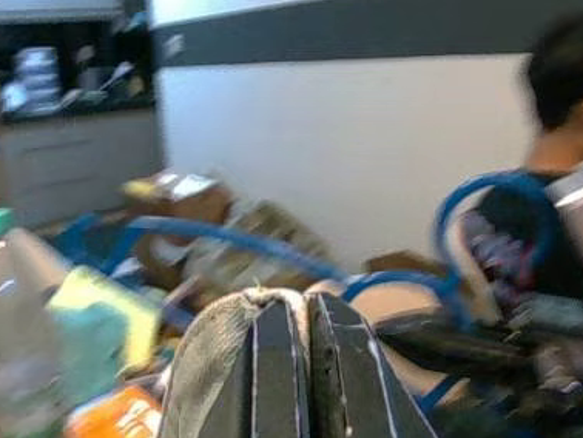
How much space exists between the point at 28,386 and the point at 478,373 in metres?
0.387

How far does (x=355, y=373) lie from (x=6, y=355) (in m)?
0.507

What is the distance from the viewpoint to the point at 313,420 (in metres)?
0.083

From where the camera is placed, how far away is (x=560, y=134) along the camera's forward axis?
0.925m

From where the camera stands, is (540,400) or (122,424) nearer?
(540,400)

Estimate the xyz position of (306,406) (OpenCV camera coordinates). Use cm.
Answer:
(0.2, 2.3, 7.9)

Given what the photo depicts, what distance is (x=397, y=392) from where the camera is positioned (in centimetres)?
8.3

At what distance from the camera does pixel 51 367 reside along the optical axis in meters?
0.546

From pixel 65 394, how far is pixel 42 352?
0.047 metres

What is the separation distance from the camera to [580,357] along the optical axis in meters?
0.300

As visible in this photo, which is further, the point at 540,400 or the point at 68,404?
the point at 68,404

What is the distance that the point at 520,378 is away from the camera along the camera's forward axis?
1.018 ft

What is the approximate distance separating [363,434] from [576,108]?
3.049ft

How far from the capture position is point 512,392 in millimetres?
315

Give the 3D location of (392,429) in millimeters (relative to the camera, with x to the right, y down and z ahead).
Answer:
(12, 25, 77)

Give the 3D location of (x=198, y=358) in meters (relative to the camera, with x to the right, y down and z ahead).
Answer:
(-0.019, 0.029, 0.129)

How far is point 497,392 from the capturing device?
12.56 inches

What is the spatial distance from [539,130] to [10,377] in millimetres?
781

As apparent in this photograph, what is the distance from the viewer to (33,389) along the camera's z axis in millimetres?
530
